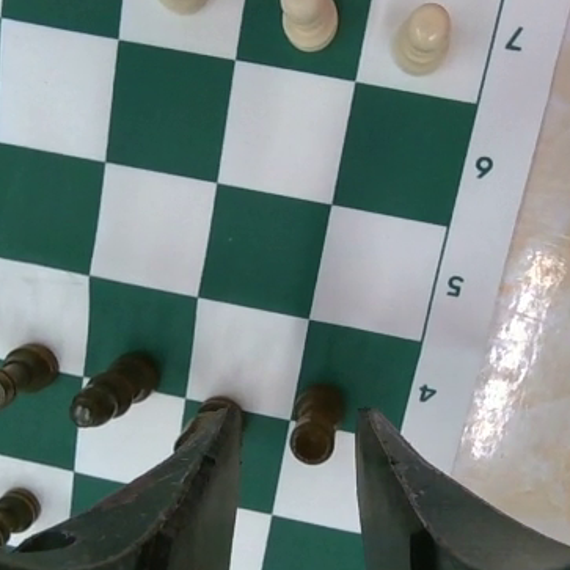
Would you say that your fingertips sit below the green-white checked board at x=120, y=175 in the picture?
yes
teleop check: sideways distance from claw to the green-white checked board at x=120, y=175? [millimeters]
left: 58
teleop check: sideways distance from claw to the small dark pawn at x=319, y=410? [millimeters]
right: 6
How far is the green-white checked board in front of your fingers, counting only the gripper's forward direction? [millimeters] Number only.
86
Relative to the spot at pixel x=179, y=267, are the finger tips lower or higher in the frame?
lower
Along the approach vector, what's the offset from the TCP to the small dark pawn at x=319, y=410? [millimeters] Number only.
27
